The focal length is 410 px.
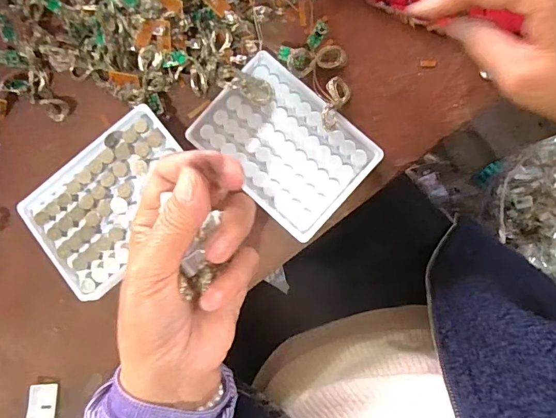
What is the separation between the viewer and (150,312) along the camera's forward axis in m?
0.219

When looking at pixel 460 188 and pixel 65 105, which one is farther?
pixel 460 188

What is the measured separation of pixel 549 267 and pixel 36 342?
0.760 metres

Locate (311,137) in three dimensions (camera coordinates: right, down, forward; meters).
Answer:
(0.027, -0.056, 0.328)

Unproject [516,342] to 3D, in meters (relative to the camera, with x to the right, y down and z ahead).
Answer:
(0.135, 0.075, 0.233)

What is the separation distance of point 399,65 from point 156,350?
0.274m

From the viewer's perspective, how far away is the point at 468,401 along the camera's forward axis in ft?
0.777

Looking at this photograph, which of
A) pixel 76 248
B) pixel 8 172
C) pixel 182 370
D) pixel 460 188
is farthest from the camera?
pixel 460 188

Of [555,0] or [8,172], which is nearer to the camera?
[555,0]

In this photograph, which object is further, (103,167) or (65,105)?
(65,105)

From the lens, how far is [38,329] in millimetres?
331

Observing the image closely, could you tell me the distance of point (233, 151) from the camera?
1.083 feet

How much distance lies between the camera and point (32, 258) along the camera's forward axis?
339 mm

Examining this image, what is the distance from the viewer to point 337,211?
32.4cm

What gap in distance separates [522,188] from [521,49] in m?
0.582

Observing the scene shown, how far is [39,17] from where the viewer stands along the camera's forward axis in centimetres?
35.8

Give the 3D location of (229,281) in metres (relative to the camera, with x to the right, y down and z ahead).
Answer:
(-0.027, 0.041, 0.232)

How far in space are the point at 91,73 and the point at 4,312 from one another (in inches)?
8.20

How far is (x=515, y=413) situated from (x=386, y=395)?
92mm

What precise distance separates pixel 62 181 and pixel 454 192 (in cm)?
93.3

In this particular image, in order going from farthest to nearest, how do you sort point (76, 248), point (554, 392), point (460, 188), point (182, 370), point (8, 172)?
point (460, 188)
point (8, 172)
point (76, 248)
point (182, 370)
point (554, 392)

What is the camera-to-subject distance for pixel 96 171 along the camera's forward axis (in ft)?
1.047

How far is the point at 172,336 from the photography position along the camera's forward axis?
227 millimetres
